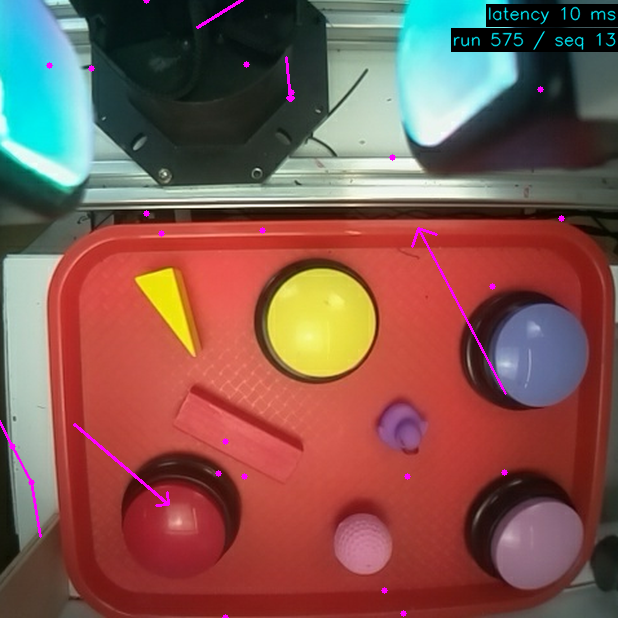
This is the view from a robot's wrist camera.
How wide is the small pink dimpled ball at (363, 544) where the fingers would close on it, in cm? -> Approx. 3.9 centimetres.
